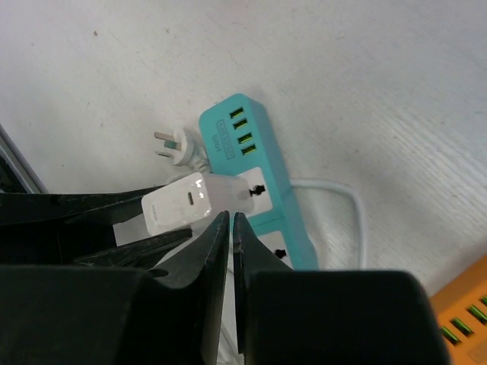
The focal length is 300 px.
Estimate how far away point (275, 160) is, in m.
0.235
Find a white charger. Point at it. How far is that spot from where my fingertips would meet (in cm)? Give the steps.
Where the fingertips would meet: at (231, 220), depth ~ 14.9 cm
White charger: at (190, 201), depth ~ 18.4 cm
Ahead = object depth - fingertip depth = 18.4 - 14.9 = 3.5 cm
Right of the fingertips ~ -2.6 cm
Down from the fingertips ~ -0.7 cm
Straight-line distance = sqrt(ahead**2 + right**2 + down**2) = sqrt(3.5**2 + (-2.6)**2 + (-0.7)**2) = 4.4 cm
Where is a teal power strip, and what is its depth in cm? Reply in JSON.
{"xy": [239, 140], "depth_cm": 23.4}
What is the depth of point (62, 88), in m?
0.373
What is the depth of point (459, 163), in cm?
20.1
